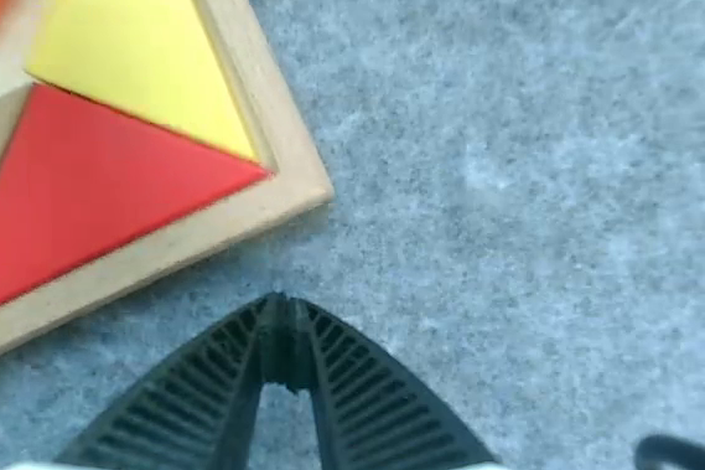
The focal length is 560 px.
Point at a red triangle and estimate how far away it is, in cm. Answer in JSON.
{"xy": [92, 177], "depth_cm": 13.9}
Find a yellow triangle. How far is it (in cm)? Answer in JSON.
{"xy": [123, 41], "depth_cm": 14.3}
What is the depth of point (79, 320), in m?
0.146
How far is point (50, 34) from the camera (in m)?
0.147
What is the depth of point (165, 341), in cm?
14.1
